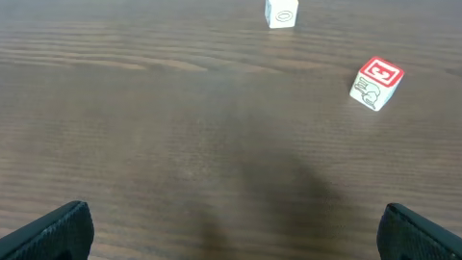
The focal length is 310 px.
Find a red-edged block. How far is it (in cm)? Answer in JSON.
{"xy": [378, 69], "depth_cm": 27.1}
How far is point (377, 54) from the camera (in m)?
0.33
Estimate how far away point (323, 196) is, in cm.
22.7
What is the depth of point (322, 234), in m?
0.21
